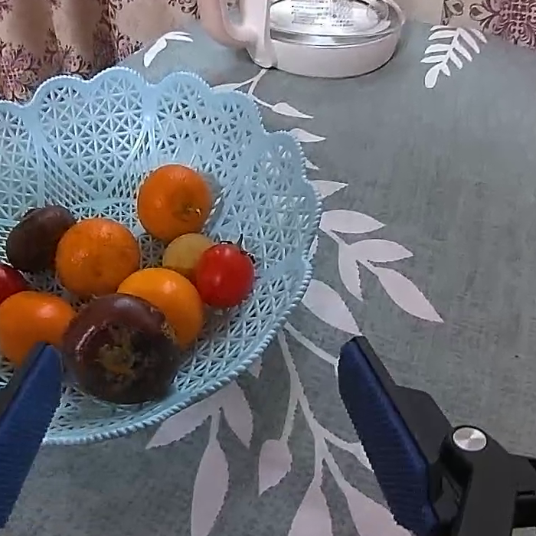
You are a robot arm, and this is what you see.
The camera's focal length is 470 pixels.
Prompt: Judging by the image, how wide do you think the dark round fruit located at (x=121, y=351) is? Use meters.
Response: 0.041 meters

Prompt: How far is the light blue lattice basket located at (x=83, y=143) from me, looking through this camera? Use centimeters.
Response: 28.5 centimeters

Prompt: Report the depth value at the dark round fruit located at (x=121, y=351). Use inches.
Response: 6.3 inches

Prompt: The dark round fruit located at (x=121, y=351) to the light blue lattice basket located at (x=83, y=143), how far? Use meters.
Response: 0.163 meters

